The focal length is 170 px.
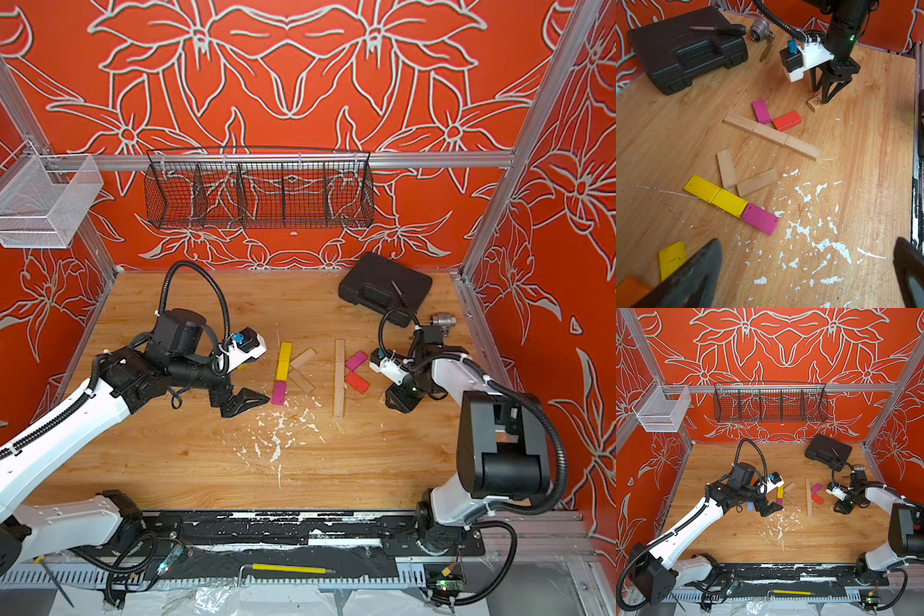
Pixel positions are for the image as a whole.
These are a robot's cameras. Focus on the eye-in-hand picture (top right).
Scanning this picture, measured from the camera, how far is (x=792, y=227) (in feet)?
1.017

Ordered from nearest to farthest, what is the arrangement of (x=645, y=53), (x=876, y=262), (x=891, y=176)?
(x=876, y=262) < (x=891, y=176) < (x=645, y=53)

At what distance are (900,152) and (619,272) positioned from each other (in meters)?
0.542

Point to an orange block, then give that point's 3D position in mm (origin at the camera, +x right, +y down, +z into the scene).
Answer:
(628, 291), at (-194, 184, 304)

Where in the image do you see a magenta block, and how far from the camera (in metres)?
[760, 218], 0.311 metres

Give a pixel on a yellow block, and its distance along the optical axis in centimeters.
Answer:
[671, 258], 31.3 centimeters

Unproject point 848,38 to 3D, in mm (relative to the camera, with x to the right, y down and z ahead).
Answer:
(144, -199, 288)

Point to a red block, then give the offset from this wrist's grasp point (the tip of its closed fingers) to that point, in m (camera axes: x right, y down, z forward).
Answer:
(787, 120), offset (0.021, -0.119, 0.300)

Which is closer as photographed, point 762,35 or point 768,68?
point 768,68

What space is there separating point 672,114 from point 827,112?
1.207 feet

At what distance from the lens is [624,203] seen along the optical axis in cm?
38.0

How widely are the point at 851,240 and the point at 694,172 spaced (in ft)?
1.067

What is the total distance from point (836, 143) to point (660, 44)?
1.547ft

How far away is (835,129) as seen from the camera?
0.382 m

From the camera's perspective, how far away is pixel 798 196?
33.1 centimetres

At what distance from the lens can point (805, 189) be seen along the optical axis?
335 mm

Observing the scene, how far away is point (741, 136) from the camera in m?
0.409

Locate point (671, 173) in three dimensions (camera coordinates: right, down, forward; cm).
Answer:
(-18.7, 3.6, 39.3)

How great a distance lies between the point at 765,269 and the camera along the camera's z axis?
291mm

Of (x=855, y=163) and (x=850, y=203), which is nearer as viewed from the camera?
(x=850, y=203)

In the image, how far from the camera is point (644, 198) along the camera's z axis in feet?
1.244
